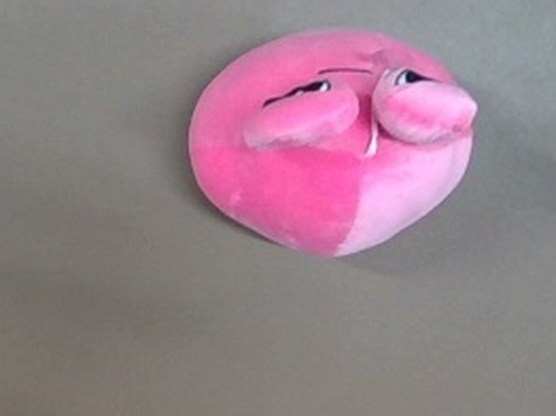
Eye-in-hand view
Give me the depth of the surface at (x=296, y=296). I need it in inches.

26.1 in.

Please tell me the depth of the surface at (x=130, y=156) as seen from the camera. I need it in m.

0.649 m.

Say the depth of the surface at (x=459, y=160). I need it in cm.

55.4 cm.

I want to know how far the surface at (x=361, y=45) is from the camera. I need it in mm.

548 mm.

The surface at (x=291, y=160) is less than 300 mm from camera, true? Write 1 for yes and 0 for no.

0

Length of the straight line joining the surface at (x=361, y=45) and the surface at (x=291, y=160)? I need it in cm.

9.7 cm.

